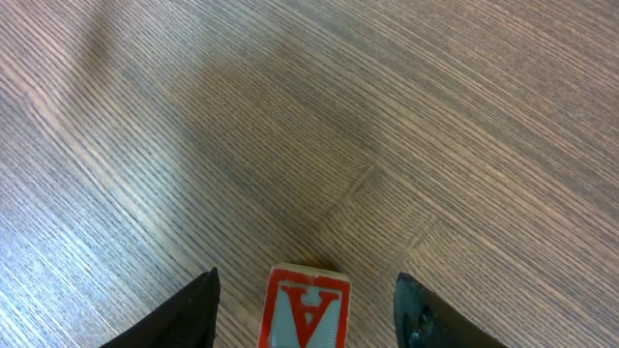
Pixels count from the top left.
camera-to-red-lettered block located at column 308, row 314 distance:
10.9 centimetres
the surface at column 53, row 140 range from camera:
16.1 centimetres
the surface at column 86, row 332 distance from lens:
13.8 centimetres
